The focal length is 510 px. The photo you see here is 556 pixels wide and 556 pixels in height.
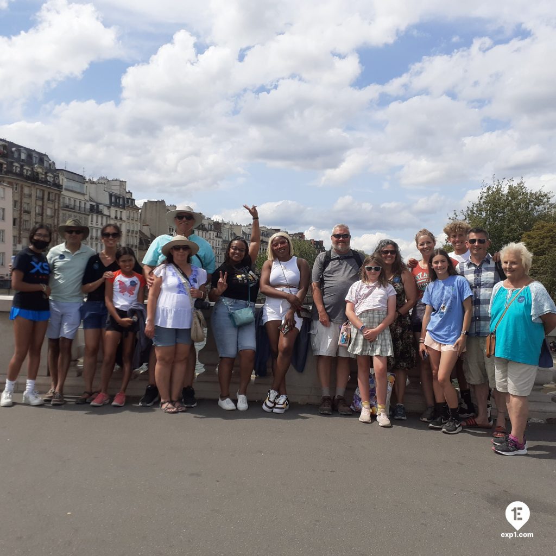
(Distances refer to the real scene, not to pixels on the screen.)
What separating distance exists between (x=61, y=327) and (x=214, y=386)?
74.6 inches

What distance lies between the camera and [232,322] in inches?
227

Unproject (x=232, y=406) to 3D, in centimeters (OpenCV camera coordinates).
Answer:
(-50, 141, 561)

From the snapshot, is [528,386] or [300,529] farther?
[528,386]

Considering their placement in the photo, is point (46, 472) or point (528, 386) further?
point (528, 386)

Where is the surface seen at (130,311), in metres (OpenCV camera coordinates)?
(-1.67, 0.38, 5.81)

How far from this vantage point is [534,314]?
4547mm

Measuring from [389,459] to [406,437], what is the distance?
655 mm

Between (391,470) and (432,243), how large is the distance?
2.74 metres

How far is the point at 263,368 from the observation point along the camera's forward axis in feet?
19.8

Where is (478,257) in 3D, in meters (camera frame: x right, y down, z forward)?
(2.10, -0.21, 5.39)

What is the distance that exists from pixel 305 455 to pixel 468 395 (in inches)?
90.5

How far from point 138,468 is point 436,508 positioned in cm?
220

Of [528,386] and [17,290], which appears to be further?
[17,290]

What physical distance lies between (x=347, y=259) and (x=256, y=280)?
1.09 meters

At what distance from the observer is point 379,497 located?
11.7ft

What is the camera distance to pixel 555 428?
5.37 metres

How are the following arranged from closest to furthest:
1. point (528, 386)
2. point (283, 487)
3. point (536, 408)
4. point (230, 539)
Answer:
point (230, 539), point (283, 487), point (528, 386), point (536, 408)

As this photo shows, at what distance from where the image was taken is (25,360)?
6.43 meters

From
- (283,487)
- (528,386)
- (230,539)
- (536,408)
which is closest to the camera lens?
(230,539)

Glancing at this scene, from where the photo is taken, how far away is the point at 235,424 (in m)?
5.10

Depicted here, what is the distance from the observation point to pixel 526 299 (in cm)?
462

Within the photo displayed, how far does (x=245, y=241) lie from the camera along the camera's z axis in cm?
605
